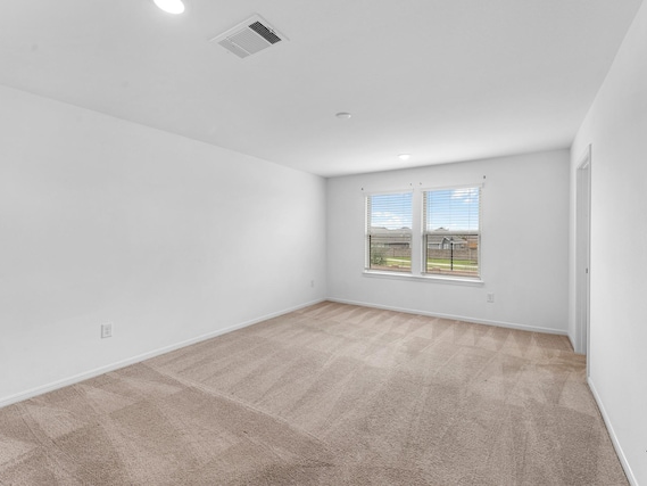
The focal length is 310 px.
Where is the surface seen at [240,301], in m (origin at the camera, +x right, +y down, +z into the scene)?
(-1.19, 0.84, 4.56)

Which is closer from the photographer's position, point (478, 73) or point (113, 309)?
point (478, 73)

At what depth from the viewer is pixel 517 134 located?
3581 mm

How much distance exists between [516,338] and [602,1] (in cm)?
370

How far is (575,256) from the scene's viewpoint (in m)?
3.51

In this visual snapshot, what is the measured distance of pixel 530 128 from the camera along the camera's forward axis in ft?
11.0

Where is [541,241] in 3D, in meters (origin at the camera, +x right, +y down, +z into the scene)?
(3.05, -0.02, 4.29)

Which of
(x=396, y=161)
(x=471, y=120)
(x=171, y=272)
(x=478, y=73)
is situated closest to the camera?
(x=478, y=73)

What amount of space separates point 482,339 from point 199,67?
4.24 meters

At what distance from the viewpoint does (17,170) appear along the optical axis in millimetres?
2612

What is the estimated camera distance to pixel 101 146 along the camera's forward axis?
3.09 m

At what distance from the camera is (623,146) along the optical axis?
6.09 feet

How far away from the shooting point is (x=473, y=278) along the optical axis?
4887 mm

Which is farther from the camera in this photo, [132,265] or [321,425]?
[132,265]

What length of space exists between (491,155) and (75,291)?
5249mm

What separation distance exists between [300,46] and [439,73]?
1.03 m

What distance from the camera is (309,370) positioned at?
10.4 ft

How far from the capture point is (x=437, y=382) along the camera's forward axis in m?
2.87

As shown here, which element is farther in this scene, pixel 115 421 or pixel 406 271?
pixel 406 271

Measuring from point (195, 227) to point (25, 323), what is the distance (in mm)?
1778

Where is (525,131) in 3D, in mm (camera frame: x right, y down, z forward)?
(2281, -1253, 3463)

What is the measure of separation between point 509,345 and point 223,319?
3.70m

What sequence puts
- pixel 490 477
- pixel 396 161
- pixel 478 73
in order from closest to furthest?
pixel 490 477
pixel 478 73
pixel 396 161
